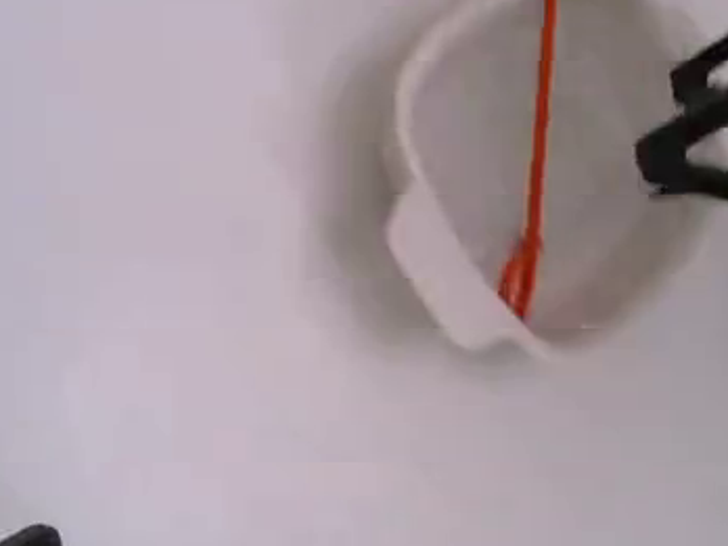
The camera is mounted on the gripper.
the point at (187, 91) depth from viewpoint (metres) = 0.289
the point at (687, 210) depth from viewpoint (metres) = 0.385
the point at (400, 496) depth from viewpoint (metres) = 0.301
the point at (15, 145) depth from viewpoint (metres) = 0.256
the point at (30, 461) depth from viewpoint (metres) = 0.240
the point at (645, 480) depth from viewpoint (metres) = 0.374
